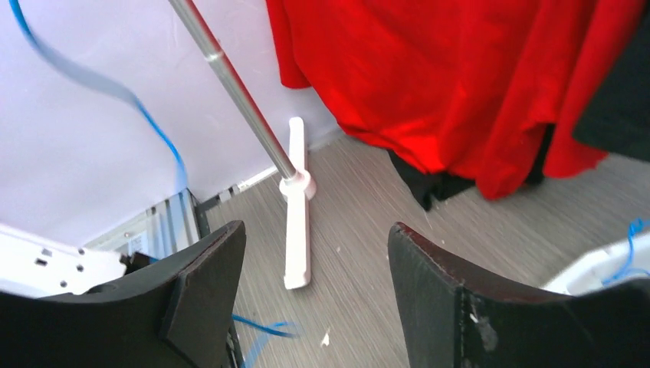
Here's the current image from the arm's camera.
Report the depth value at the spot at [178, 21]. 19.5 inches.
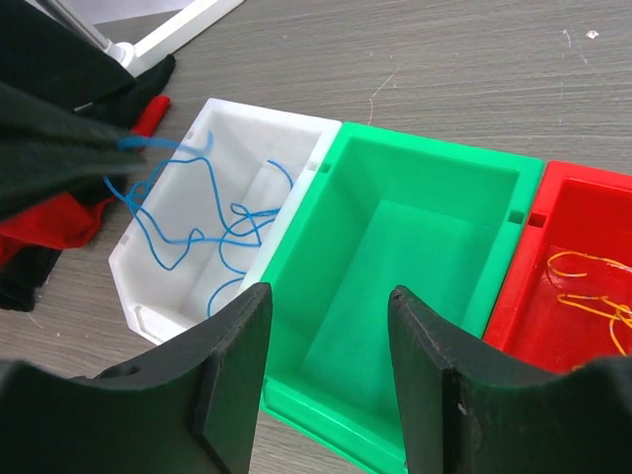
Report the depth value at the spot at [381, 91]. 14.7 inches.
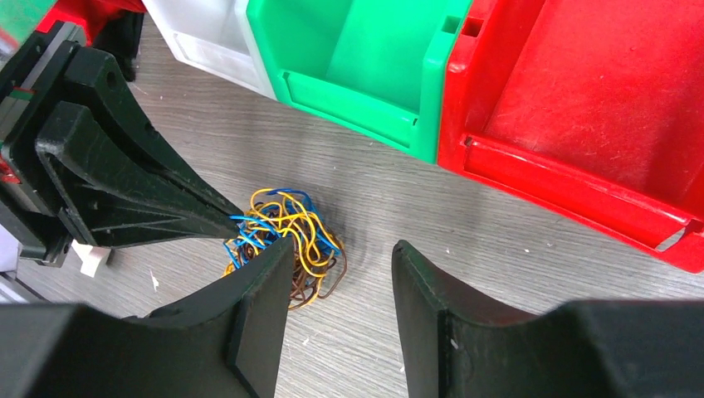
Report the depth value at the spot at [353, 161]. 10.1 inches.
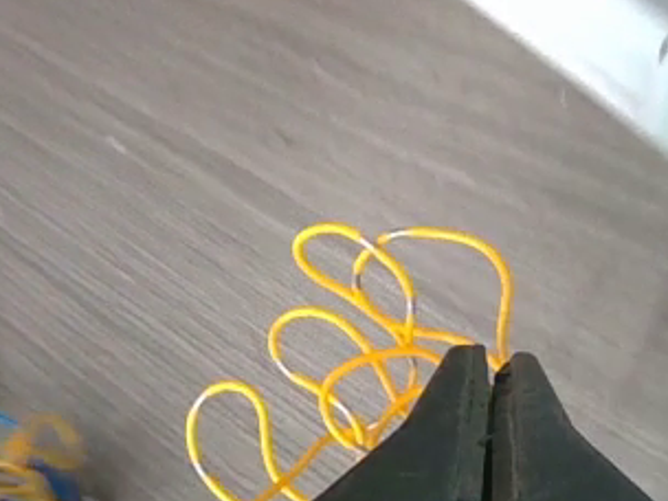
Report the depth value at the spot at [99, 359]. 13.7 inches.
